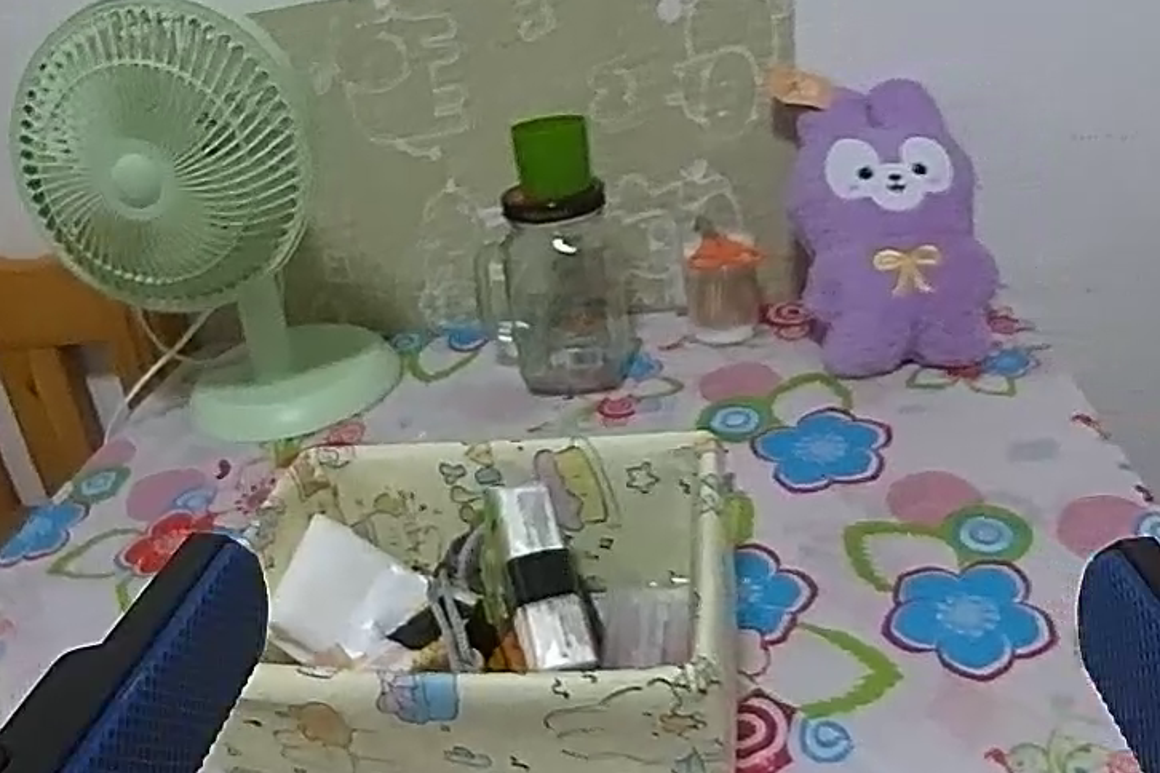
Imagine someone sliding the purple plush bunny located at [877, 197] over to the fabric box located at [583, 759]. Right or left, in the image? left
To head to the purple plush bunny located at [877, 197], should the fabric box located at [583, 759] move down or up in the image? up
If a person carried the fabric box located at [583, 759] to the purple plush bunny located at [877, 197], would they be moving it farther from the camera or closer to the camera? farther
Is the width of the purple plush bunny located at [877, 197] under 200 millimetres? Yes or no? yes
